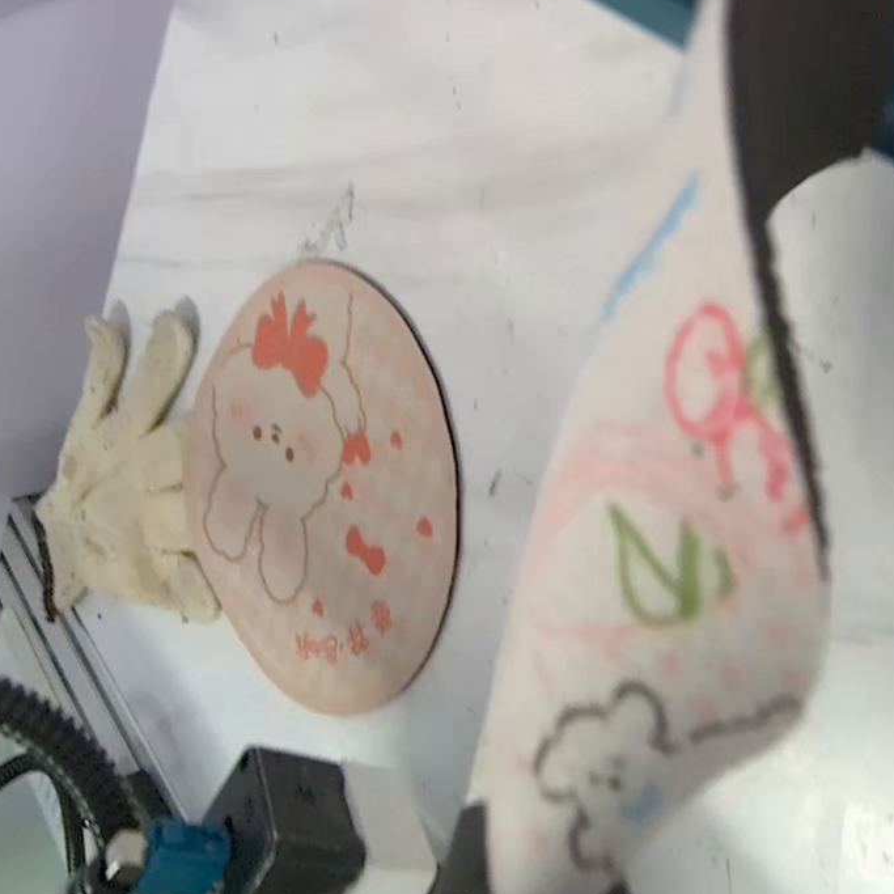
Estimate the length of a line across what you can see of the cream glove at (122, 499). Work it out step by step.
True size: about 15.4 cm
Endpoints: (108, 309), (131, 603)
Apparent size = sqrt((131 - 108)^2 + (603 - 309)^2) = 295 px
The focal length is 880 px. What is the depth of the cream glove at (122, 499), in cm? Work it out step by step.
Distance from the camera = focal length * true size / apparent size = 880 * 15.4 / 295 = 45.9 cm
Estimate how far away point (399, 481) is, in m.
0.341
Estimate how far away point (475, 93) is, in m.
0.318
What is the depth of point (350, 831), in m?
0.200
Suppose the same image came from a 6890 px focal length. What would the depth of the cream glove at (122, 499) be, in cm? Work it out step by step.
Distance from the camera = focal length * true size / apparent size = 6890 * 15.4 / 295 = 359.7 cm
